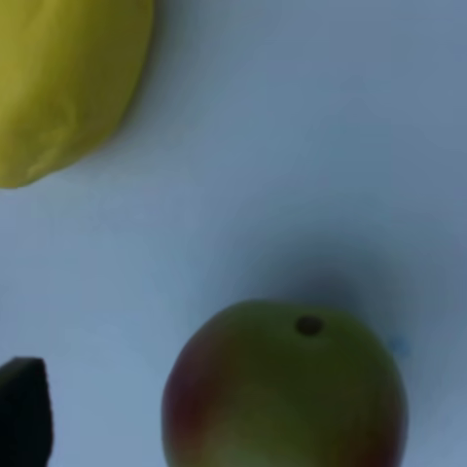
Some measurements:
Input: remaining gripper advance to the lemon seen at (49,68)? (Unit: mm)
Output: 58
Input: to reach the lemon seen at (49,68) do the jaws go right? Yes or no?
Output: no
